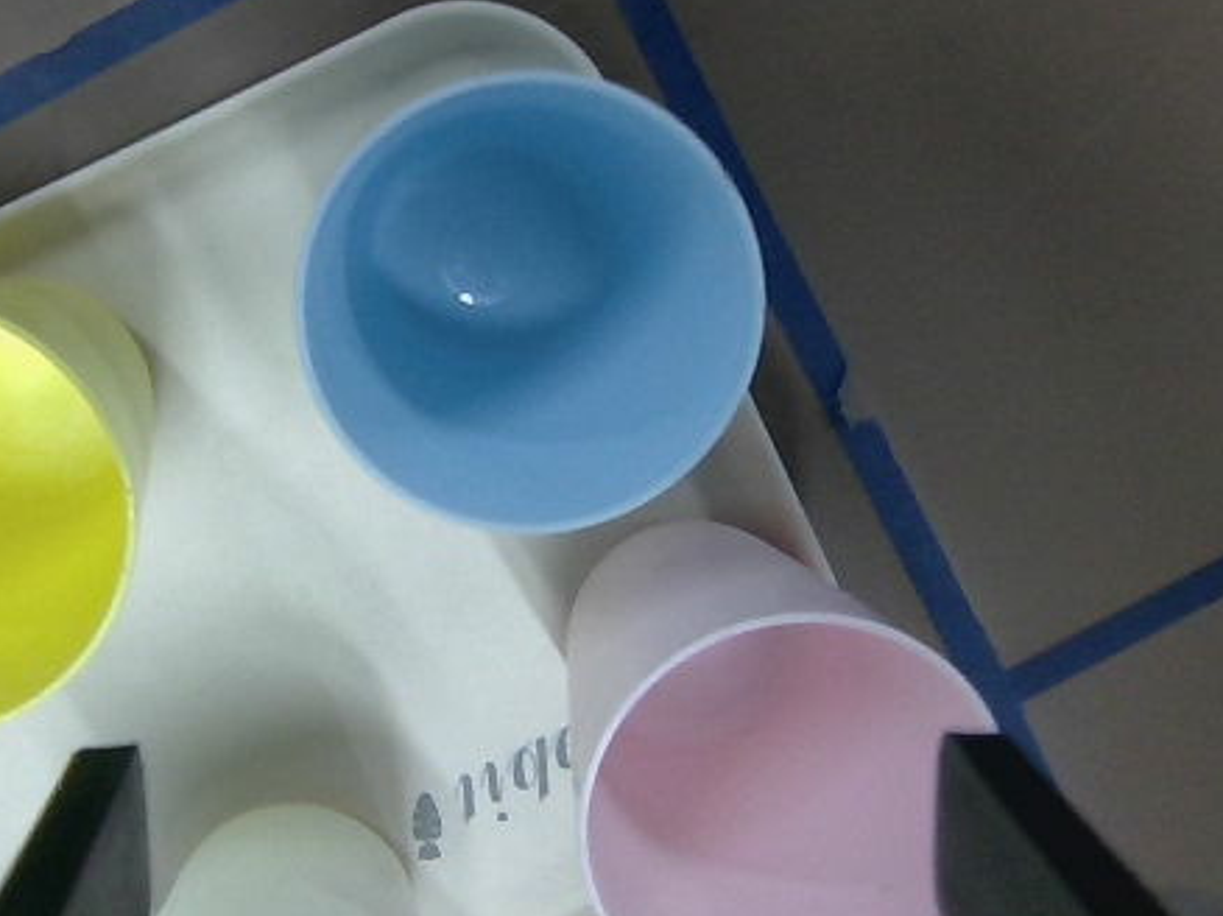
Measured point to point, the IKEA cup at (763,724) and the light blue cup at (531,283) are 11.4 centimeters apart.
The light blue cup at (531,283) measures 7.2 centimeters across.
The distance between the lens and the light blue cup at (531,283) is 27.4 centimeters.
